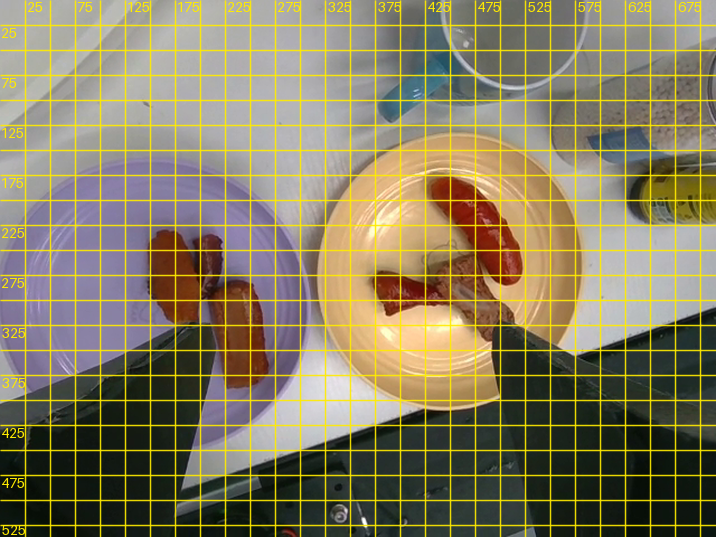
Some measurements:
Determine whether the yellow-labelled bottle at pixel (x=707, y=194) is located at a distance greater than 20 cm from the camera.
Yes.
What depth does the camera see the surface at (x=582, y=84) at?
Its depth is about 37.2 cm.
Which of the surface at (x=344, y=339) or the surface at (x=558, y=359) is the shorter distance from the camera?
Closer: the surface at (x=558, y=359)
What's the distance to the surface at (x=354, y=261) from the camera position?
I'd say 34.9 cm.
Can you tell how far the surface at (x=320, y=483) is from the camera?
Its depth is about 37.4 cm.
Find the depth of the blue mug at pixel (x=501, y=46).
About 32.2 cm.
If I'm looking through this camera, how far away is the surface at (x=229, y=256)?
34.1 cm or so.
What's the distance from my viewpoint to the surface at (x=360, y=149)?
Somewhere near 35.1 cm.
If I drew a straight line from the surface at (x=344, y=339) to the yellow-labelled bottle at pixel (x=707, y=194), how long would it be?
approx 26.2 cm
